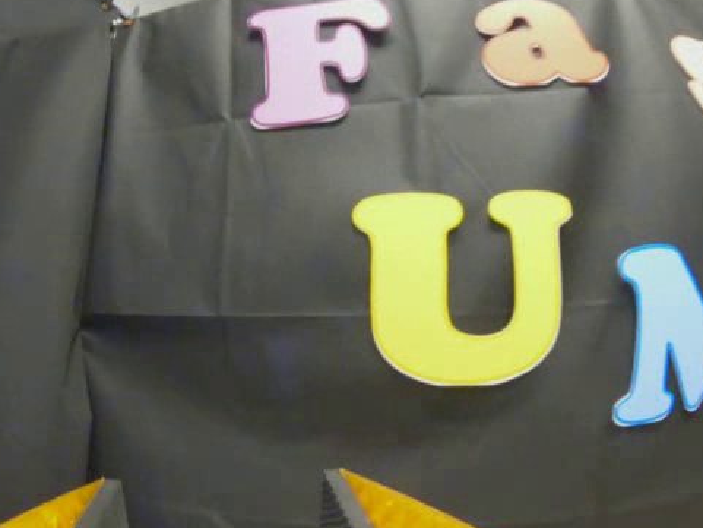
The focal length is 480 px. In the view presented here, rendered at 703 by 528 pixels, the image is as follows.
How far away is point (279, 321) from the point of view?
2.491 ft

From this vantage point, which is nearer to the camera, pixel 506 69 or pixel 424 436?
pixel 424 436

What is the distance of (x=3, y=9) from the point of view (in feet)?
1.998

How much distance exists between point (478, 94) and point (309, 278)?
497 mm

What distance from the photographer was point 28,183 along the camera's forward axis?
0.693 m

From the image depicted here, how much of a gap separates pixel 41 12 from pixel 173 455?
110.1cm

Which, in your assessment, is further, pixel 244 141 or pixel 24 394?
pixel 244 141

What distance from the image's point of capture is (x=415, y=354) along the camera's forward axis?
706 mm

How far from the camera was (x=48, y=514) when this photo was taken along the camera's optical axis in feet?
0.308

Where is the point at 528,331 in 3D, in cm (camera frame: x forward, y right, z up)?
(68.9, 28.3, -11.2)

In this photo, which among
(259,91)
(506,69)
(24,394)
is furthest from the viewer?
(259,91)

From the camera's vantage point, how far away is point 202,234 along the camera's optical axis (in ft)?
2.725

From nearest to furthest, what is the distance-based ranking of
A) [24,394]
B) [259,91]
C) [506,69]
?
[24,394], [506,69], [259,91]

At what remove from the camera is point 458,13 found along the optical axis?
0.843m

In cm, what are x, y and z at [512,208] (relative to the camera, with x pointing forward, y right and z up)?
(73.4, 27.0, 10.1)

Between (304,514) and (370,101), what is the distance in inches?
32.89

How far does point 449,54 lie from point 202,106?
1.749ft

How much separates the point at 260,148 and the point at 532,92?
53.8cm

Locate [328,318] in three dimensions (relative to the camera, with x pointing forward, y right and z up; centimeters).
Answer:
(74.8, -3.6, -9.8)

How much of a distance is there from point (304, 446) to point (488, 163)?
0.611 m

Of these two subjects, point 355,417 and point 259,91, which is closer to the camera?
point 355,417

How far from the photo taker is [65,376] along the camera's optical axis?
29.07 inches

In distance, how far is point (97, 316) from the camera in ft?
2.670
